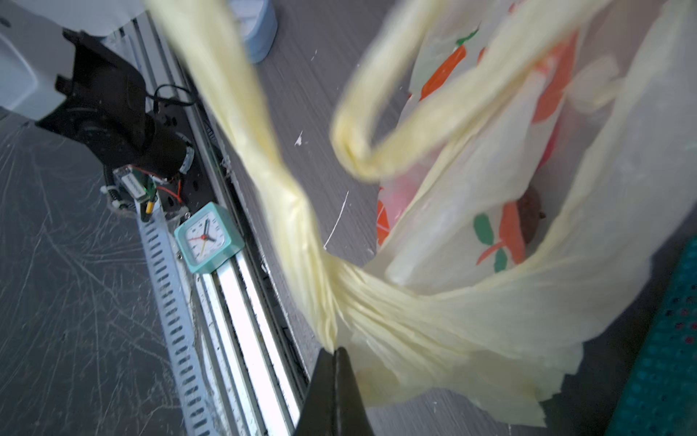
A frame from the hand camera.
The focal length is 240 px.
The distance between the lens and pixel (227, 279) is 12.0 inches.
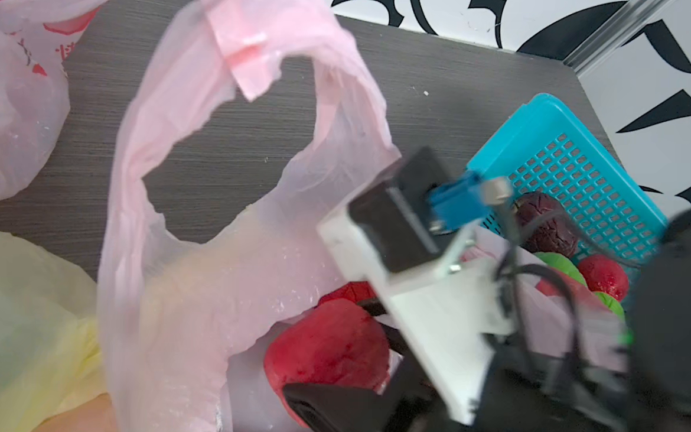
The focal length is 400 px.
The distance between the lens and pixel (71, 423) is 6.6 inches.
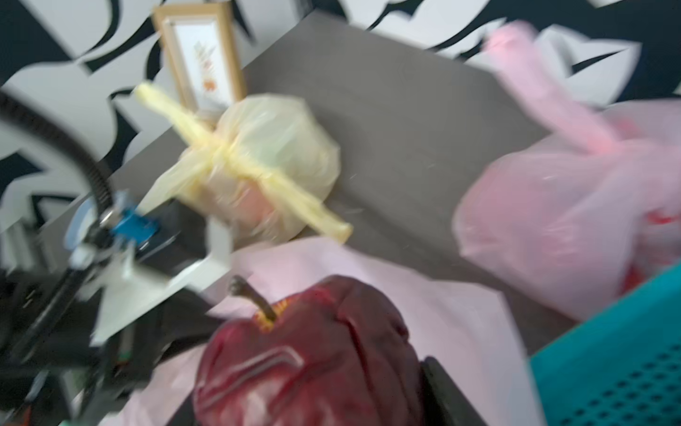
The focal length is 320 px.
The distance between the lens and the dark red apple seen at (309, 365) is 2.5 inches.
